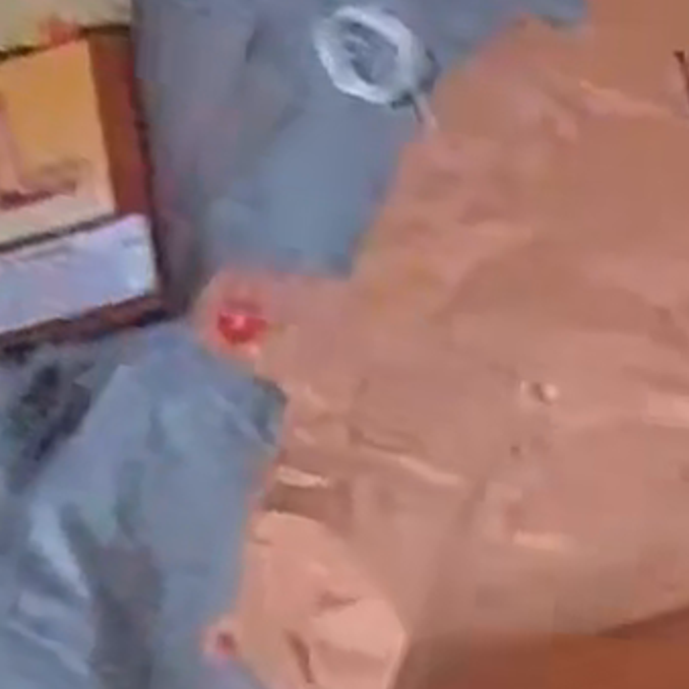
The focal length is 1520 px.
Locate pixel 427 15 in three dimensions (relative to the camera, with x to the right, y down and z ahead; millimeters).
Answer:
(29, -114, 531)

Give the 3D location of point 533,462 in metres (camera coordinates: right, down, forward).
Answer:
(0.055, 0.035, 0.443)

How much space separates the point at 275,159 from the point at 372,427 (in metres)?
0.102

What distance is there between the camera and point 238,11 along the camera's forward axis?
54.1 centimetres

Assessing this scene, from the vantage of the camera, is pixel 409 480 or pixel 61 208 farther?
pixel 61 208

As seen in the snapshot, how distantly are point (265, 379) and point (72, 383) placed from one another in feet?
0.196

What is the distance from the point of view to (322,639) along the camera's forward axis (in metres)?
0.423

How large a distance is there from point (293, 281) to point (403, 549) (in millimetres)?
98

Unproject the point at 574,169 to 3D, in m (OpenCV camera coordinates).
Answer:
(0.074, -0.056, 0.487)

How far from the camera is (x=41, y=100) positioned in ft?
1.734

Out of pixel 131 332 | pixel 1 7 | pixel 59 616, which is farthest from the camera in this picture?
pixel 1 7

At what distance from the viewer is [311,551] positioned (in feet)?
1.446

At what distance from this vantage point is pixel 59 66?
535 millimetres

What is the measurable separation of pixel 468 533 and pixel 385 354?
0.216ft

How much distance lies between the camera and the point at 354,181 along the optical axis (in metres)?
0.498

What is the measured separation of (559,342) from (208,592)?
12.9cm

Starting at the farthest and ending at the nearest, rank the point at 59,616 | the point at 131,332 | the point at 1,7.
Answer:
the point at 1,7
the point at 131,332
the point at 59,616

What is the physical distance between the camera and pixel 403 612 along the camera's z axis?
1.392 feet

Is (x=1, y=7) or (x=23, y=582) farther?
(x=1, y=7)

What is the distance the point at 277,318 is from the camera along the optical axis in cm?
47.9

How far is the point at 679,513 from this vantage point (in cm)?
42.6

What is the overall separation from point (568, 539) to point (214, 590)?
10.2cm
